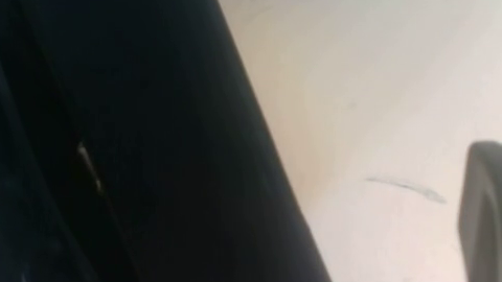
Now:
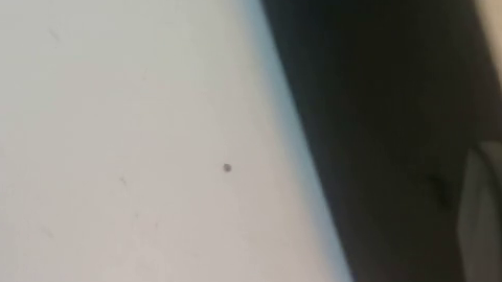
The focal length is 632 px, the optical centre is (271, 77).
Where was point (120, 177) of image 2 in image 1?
out of view
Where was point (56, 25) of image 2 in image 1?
out of view
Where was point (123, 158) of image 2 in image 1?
out of view
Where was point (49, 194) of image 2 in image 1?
out of view
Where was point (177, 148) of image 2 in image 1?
out of view
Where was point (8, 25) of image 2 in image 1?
out of view
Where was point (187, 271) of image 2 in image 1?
out of view
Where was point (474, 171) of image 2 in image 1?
on the gripper
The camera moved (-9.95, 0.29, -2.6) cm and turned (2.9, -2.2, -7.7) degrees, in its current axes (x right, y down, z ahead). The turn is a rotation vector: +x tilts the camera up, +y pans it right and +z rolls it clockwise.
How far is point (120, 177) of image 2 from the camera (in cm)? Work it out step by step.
Match in image 1: out of view, so can't triangulate
Depth ≈ 27.3 cm
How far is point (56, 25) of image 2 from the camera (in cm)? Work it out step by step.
Match in image 1: out of view, so can't triangulate
Depth ≈ 27.2 cm
